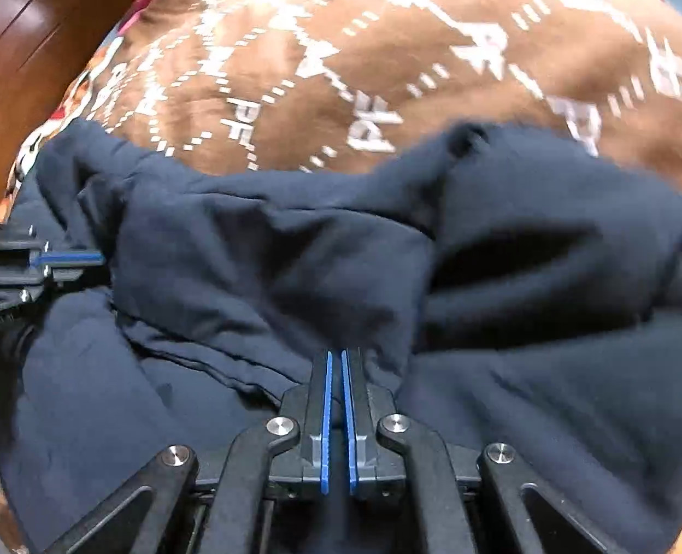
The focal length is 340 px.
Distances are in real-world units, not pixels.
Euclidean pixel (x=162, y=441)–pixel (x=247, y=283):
0.076m
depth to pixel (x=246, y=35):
0.214m
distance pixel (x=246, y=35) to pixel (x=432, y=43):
0.163m
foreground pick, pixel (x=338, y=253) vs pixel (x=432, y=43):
pixel (x=338, y=253)
